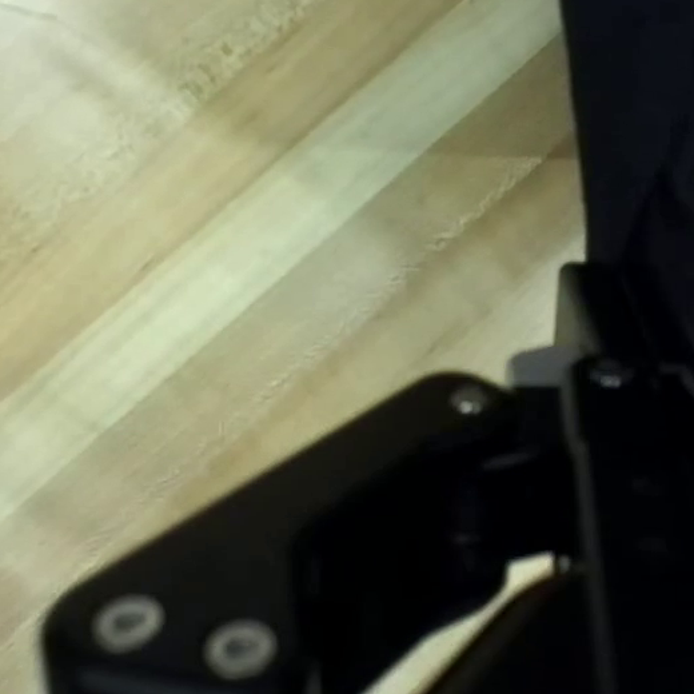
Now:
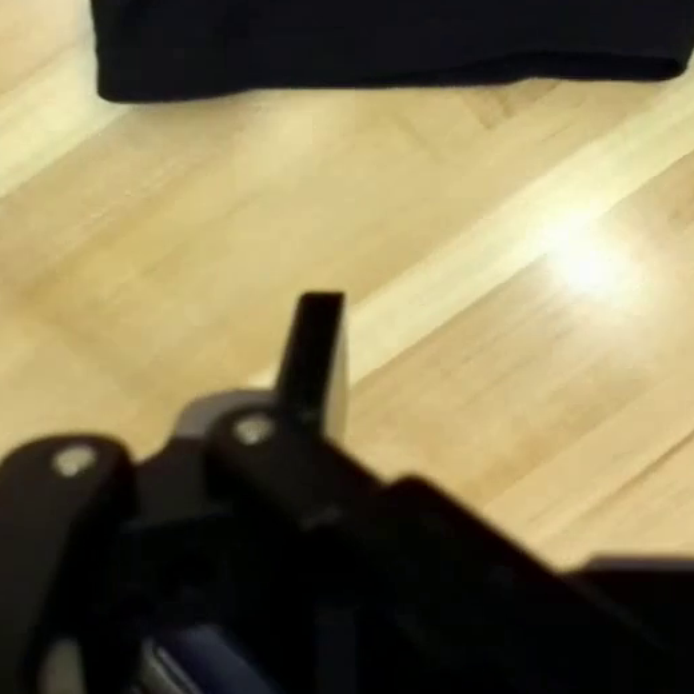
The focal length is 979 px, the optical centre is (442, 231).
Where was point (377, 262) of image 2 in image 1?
hidden
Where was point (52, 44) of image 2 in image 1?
[212, 199]
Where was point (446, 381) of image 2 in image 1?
hidden
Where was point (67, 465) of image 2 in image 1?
on the gripper
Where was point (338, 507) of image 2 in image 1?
on the gripper
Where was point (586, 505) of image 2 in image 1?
out of view
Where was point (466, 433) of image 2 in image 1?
out of view
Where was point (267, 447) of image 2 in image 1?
on the gripper
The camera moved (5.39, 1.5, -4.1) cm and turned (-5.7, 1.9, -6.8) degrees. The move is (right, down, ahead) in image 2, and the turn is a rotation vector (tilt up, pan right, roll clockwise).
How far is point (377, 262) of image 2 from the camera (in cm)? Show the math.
Same point in image 1: hidden, so can't triangulate
Estimated depth ≈ 35.9 cm
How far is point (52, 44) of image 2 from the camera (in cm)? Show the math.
Same point in image 1: (212, 199)
Lens distortion: small
Corrected for the turn = (212, 199) rotated by (5.7, -1.9, 6.8) degrees = (186, 71)
Shift in x = 186 − 52 = 134 px
Pixels from centre = 186 − 442 = -256 px
Depth = (focal length × move right − pixels from centre × move ahead) ÷ shift = (979 × 5.39 − (-256) × (-4.1)) ÷ 134 = (5276.81 − 1049.6) ÷ 134 = 4227.21 ÷ 134 = 31.5 cm
